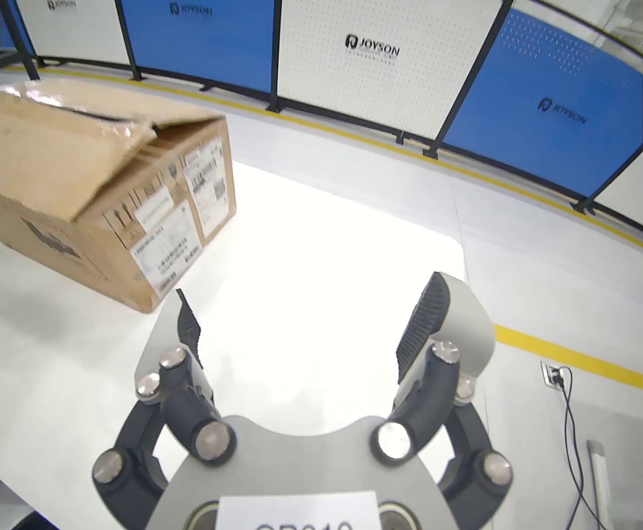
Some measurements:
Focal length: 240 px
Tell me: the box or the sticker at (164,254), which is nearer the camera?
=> The box
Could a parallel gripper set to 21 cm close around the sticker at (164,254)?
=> Yep
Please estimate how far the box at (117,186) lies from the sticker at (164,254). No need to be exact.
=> 10 cm
